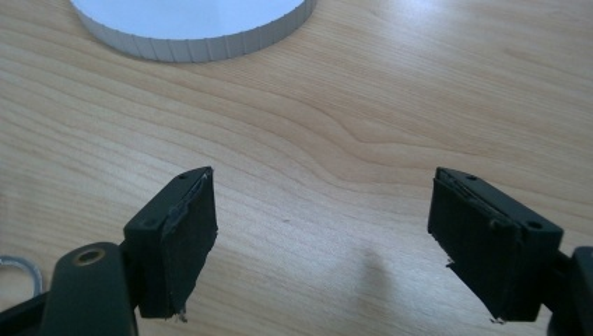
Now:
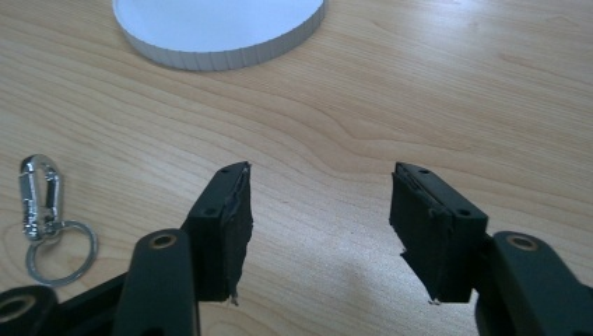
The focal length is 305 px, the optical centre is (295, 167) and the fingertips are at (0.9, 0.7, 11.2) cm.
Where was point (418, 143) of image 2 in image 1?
[431, 147]
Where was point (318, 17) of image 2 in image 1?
[310, 3]
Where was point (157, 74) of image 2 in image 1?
[121, 66]
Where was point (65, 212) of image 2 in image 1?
[2, 243]
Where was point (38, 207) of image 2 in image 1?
out of view
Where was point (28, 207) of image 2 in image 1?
out of view
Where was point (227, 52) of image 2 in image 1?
[207, 40]
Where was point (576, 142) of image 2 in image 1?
out of view
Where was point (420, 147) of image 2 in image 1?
[433, 152]
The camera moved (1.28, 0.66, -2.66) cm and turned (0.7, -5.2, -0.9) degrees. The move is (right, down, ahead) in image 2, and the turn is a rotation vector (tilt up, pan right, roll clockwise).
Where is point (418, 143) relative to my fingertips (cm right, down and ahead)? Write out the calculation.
Match in image 1: (431, 147)
Lens distortion: small
Corrected for the turn = (431, 147) rotated by (-0.7, 5.2, 0.9) degrees = (466, 152)
Disparity in x = 466 - 418 = 48 px
Pixels from centre = 466 - 295 = 171 px
Depth = (focal length * move right - pixels from centre * move ahead) / disparity = (305 * 1.28 - 171 * (-2.66)) / 48 = (390.4 - (-454.86)) / 48 = 845.26 / 48 = 17.6 cm
Right of the camera = (x - centre x) * depth / focal length = (418 - 295) * 17.6 / 305 = 7.1 cm
Down from the camera = (y - centre y) * depth / focal length = (143 - 167) * 17.6 / 305 = -1.4 cm
From the fingertips = (right, down, depth) - fingertips = (7.1, -1.4, 17.6) - (0.9, 0.7, 11.2) = (6.2, -2.1, 6.4) cm
Between the fingers? no
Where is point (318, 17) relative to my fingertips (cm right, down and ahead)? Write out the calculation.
Match in image 1: (310, 3)
Lens distortion: small
Corrected for the turn = (310, 3) rotated by (-0.7, 5.2, 0.9) degrees = (340, 7)
Disparity in x = 340 - 318 = 22 px
Pixels from centre = 340 - 295 = 45 px
Depth = (focal length * move right - pixels from centre * move ahead) / disparity = (305 * 1.28 - 45 * (-2.66)) / 22 = (390.4 - (-119.7)) / 22 = 510.1 / 22 = 23.2 cm
Right of the camera = (x - centre x) * depth / focal length = (318 - 295) * 23.2 / 305 = 1.7 cm
Down from the camera = (y - centre y) * depth / focal length = (17 - 167) * 23.2 / 305 = -11.4 cm
From the fingertips = (right, down, depth) - fingertips = (1.7, -11.4, 23.2) - (0.9, 0.7, 11.2) = (0.8, -12.1, 12.0) cm
Between the fingers? no
